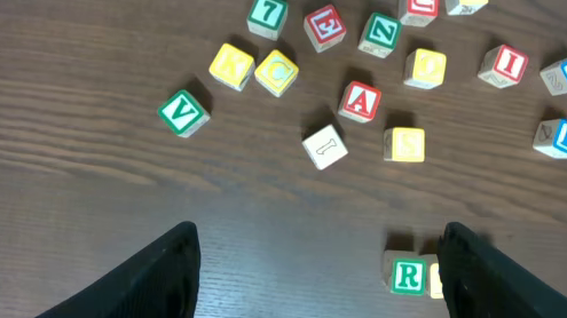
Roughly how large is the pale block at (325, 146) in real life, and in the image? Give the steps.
Actual size ≈ 3.1 cm
Edge pixels: (309, 156), (340, 138)
Apparent size = √((340 − 309)² + (156 − 138)²) = 36 px
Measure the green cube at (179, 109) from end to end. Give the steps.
Actual size ≈ 3.4 cm
Edge pixels: (170, 98), (196, 129)
Apparent size = √((196 − 170)² + (129 − 98)²) = 40 px
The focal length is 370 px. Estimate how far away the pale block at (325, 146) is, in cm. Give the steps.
Distance = focal length × actual size ÷ apparent size = 370 × 3.1 ÷ 36 = 31.9 cm
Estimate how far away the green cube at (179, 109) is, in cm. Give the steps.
Distance = focal length × actual size ÷ apparent size = 370 × 3.4 ÷ 40 = 31.4 cm
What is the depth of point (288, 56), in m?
0.368
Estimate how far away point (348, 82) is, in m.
0.371
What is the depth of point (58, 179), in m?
0.334
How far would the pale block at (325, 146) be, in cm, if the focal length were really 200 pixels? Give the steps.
Distance = focal length × actual size ÷ apparent size = 200 × 3.1 ÷ 36 = 17.2 cm
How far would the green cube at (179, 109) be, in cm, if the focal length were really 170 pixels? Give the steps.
Distance = focal length × actual size ÷ apparent size = 170 × 3.4 ÷ 40 = 14.4 cm
